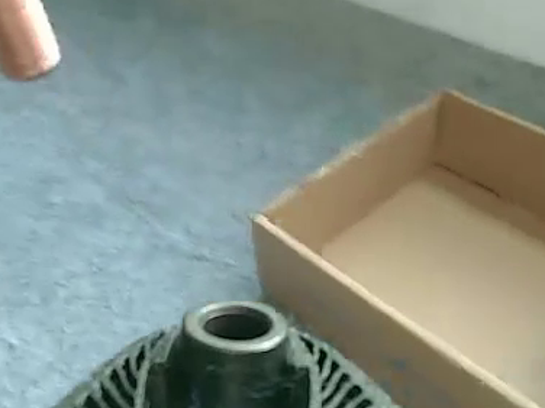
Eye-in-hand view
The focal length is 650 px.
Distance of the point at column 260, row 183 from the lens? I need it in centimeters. 40.9 cm
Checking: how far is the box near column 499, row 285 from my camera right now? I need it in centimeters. 33.2 cm
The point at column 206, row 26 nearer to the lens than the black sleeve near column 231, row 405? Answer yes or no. No
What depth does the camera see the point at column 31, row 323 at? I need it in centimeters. 33.3 cm
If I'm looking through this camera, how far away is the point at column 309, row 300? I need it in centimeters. 30.2 cm
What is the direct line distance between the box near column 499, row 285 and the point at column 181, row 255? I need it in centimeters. 16.9 cm
